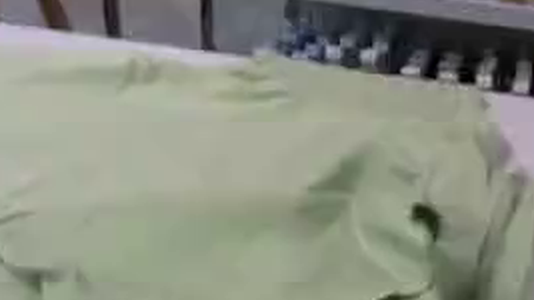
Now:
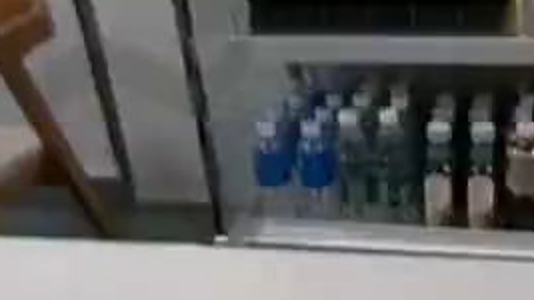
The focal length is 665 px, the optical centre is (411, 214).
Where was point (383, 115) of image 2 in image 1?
[364, 53]
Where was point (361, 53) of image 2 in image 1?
out of view
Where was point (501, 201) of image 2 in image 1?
hidden
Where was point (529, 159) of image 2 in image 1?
hidden
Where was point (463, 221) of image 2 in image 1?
hidden
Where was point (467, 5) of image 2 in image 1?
out of view
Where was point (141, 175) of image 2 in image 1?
hidden
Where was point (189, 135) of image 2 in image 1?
hidden
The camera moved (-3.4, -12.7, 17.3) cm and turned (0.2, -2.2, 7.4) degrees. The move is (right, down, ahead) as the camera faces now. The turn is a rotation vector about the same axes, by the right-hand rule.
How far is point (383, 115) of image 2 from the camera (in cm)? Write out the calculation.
Match in image 1: (364, 53)
Lens distortion: small
Corrected for the turn = (364, 53) rotated by (-0.2, 2.2, -7.4) degrees = (369, 62)
Shift in y = 62 - 115 = -53 px
Pixels from centre = 62 - 214 = -152 px
Depth = (focal length × move down - pixels from centre × move ahead) / shift = (665 × (-12.7) - (-152) × 17.3) / (-53) = (-8445.5 - (-2629.6)) / (-53) = -5815.9 / (-53) = 109.7 cm
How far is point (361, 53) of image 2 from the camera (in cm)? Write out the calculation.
Match in image 1: out of view, so can't triangulate
Estimated depth ≈ 103.2 cm
